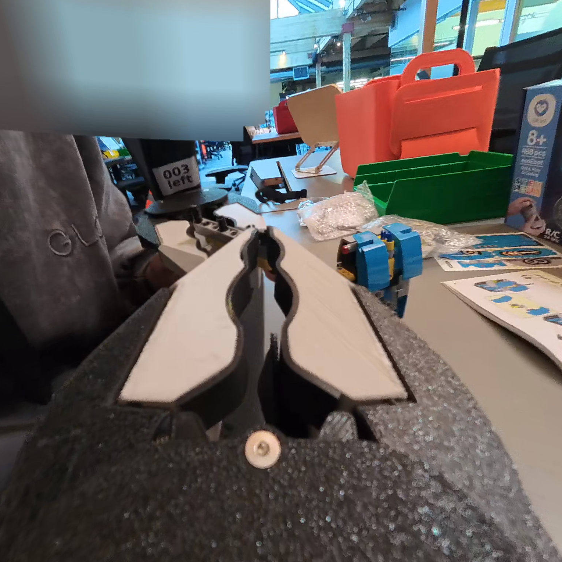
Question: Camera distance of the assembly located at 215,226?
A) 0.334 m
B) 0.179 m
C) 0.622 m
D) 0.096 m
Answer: B) 0.179 m

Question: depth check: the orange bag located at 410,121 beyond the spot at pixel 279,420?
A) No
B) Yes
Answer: B) Yes

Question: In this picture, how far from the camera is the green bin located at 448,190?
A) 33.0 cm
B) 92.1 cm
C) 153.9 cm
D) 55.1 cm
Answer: D) 55.1 cm

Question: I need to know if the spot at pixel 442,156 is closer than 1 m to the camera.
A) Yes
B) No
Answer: A) Yes

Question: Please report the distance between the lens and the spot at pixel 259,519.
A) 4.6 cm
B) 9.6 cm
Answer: A) 4.6 cm

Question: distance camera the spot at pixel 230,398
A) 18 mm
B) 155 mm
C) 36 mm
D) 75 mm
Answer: D) 75 mm

